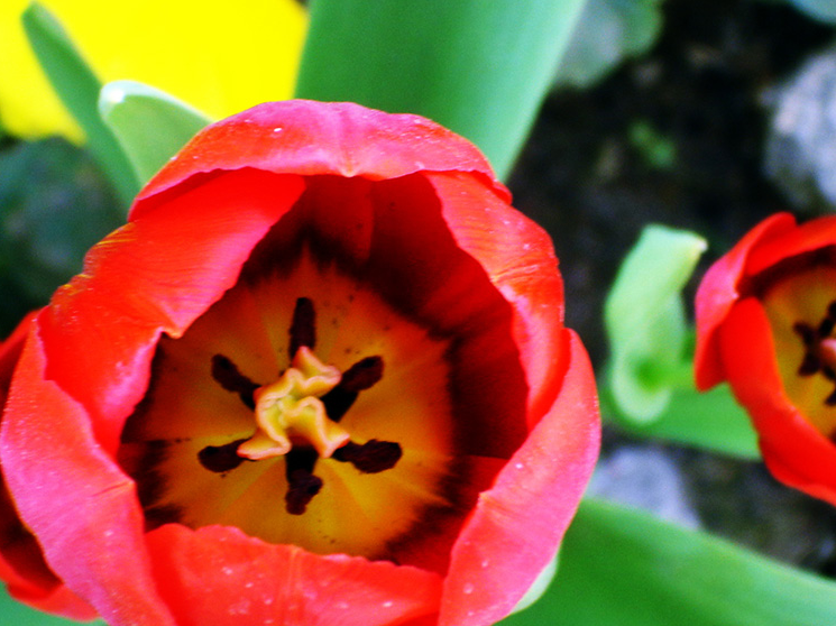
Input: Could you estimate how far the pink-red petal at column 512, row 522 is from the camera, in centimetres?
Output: 15.0
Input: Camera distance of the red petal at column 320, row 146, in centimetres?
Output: 15.2
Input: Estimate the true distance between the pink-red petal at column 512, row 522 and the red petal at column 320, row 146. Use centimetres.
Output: 4.3
